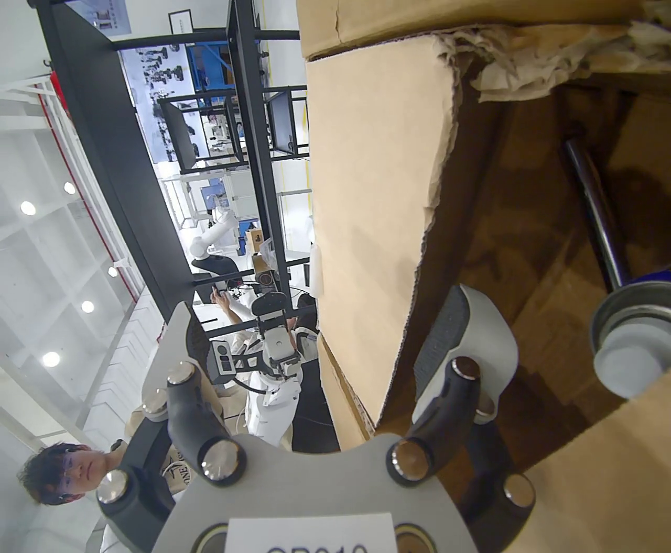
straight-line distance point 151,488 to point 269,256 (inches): 28.9
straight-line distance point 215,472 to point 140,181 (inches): 31.6
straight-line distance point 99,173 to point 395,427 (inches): 26.4
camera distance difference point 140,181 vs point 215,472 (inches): 23.1
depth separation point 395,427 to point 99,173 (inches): 11.6
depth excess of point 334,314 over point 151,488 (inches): 6.2
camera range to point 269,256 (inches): 30.6
